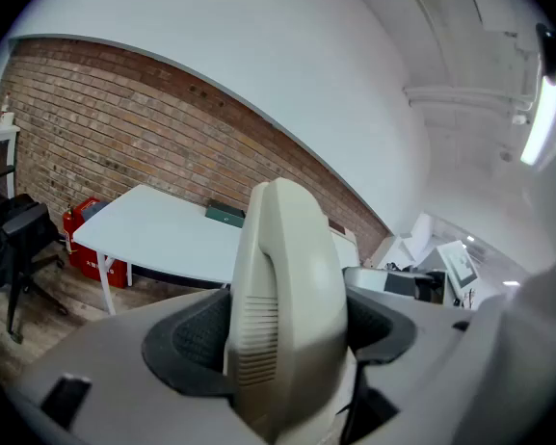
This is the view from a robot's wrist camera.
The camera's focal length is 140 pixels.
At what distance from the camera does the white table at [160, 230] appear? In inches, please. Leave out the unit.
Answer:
20.5
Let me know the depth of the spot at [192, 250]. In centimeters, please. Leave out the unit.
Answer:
53.8
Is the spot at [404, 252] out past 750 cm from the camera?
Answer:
no
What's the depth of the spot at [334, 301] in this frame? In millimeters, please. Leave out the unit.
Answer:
65
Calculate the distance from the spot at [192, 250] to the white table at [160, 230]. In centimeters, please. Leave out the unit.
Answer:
16.8
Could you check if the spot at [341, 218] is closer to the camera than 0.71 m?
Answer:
no
